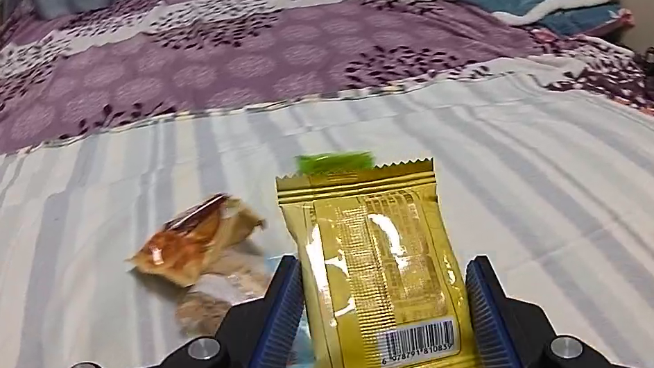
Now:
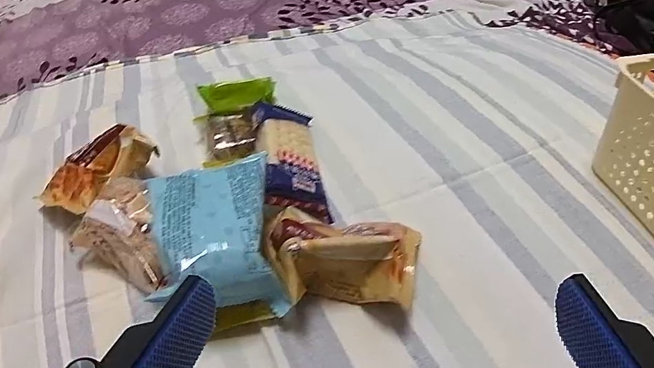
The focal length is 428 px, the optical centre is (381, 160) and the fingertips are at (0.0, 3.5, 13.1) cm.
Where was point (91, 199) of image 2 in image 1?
[198, 272]
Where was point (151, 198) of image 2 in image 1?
[266, 274]
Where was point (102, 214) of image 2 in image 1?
[219, 290]
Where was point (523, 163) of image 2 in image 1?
[601, 238]
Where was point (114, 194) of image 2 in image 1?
[225, 268]
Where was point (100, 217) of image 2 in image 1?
[217, 294]
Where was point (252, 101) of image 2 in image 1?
[355, 176]
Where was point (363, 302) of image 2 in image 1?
out of view
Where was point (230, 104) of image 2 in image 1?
[333, 178]
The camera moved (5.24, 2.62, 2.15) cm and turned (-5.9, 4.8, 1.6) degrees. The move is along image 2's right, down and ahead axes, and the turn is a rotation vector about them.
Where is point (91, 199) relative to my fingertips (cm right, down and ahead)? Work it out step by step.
In image 1: (198, 272)
Lens distortion: too large to triangulate
Depth ≈ 24.6 cm
Right of the camera ≈ -20.2 cm
Down from the camera ≈ 2.7 cm
Offset = (right, down, depth) − fingertips = (-20.2, 2.7, 24.6) − (0.0, 3.5, 13.1) = (-20.2, -0.8, 11.5) cm
Is that point where the fingertips would close? no
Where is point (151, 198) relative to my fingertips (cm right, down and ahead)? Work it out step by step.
In image 1: (266, 274)
Lens distortion: too large to triangulate
Depth ≈ 22.7 cm
Right of the camera ≈ -13.7 cm
Down from the camera ≈ 2.3 cm
Offset = (right, down, depth) − fingertips = (-13.7, 2.3, 22.7) − (0.0, 3.5, 13.1) = (-13.7, -1.2, 9.6) cm
Is that point where the fingertips would close? no
